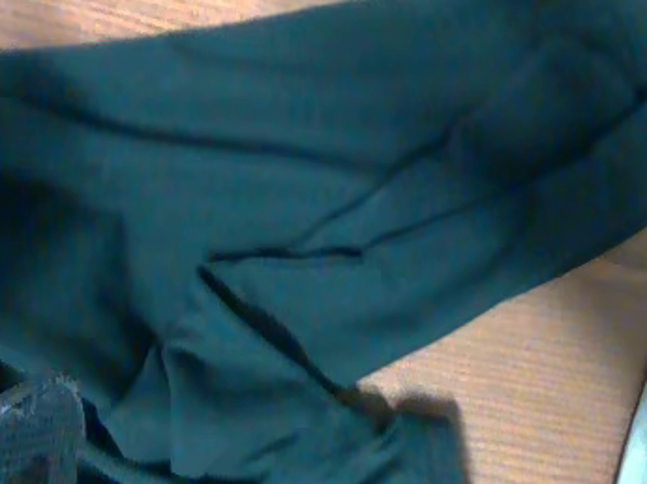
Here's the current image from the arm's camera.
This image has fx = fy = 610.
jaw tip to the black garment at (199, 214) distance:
234 millimeters
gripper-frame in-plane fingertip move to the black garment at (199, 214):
left 91 millimeters, down 68 millimeters
